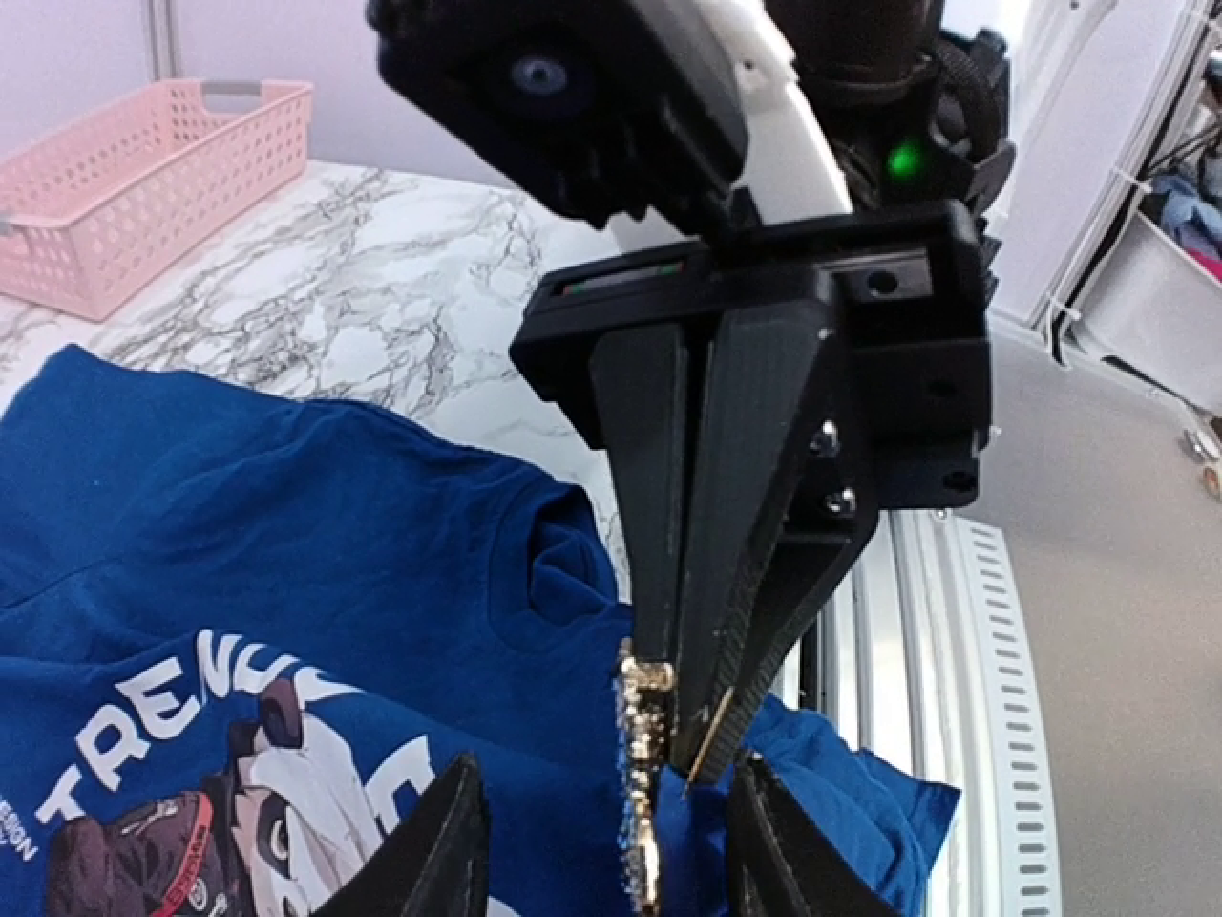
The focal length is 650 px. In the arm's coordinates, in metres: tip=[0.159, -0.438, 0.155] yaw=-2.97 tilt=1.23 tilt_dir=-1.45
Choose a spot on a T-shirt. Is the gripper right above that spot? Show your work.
T-shirt: pixel (277, 606)
Spot straight below the gripper: (539, 886)
Offset right in the image ≈ -0.115 m
Offset up in the image ≈ 0.093 m
Image right, in the arm's axes = (cos(yaw), sin(yaw)) = (cos(-2.97), sin(-2.97)) = (-0.985, -0.171)
Image up, in the arm's axes = (-sin(yaw), cos(yaw)) = (0.171, -0.985)
Move = offset right × image right + offset up × image up = -0.115 × (-0.985, -0.171) + 0.093 × (0.171, -0.985) = (0.129, -0.072) m
New position = tip + move = (0.159, -0.438) + (0.129, -0.072) = (0.288, -0.510) m
Distance to move = √(0.129² + (-0.072)²) = 0.148 m
Lined up (within 0.02 m)? 0.148 ≥ 0.02, so no
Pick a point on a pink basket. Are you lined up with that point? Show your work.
Pink basket: pixel (121, 191)
Spot straight below the gripper: (539, 886)
Offset right in the image ≈ -0.307 m
Offset up in the image ≈ 0.304 m
Image right, in the arm's axes = (cos(yaw), sin(yaw)) = (cos(-2.97), sin(-2.97)) = (-0.985, -0.171)
Image up, in the arm's axes = (-sin(yaw), cos(yaw)) = (0.171, -0.985)
Move = offset right × image right + offset up × image up = -0.307 × (-0.985, -0.171) + 0.304 × (0.171, -0.985) = (0.354, -0.247) m
New position = tip + move = (0.159, -0.438) + (0.354, -0.247) = (0.513, -0.685) m
Distance to move = √(0.354² + (-0.247)²) = 0.432 m
Lined up (within 0.02 m)? 0.432 ≥ 0.02, so no
